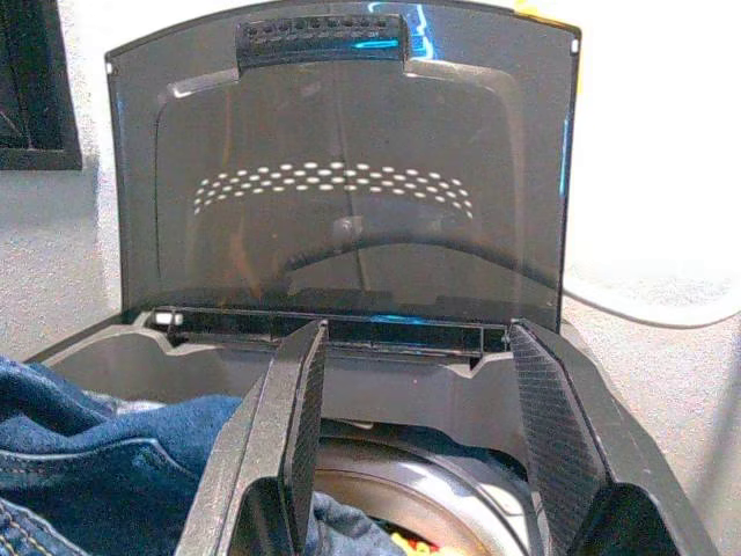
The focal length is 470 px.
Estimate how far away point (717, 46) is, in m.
0.513
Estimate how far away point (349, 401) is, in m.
0.442
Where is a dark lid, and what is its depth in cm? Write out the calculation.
Pixel: (359, 159)
Edge pixels: (116, 147), (567, 168)
Size in pixels = √((567 - 116)² + (168 - 147)²) = 451 px
Actual size ≈ 41.9 cm
Distance from the camera = focal length · actual size / size in pixels = 470 · 41.9 / 451 = 43.7 cm
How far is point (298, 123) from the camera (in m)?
0.415
